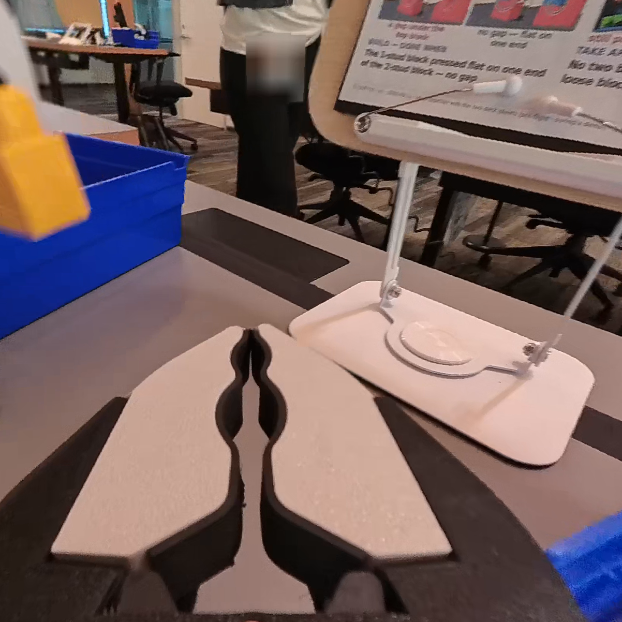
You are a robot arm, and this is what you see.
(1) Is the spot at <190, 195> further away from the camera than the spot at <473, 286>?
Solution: yes
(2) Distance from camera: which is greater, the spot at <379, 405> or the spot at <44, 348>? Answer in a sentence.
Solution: The more distant is the spot at <44, 348>.
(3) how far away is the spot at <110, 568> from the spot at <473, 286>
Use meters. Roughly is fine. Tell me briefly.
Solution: 0.51 m
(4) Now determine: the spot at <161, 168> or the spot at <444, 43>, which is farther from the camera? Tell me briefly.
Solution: Farther: the spot at <161, 168>
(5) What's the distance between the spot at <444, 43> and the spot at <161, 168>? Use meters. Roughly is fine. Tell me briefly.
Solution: Around 0.27 m, point to point.
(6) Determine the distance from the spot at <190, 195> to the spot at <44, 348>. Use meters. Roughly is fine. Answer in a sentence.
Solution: That's roughly 0.44 m.
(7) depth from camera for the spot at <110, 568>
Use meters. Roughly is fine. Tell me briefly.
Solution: 0.05 m, roughly.
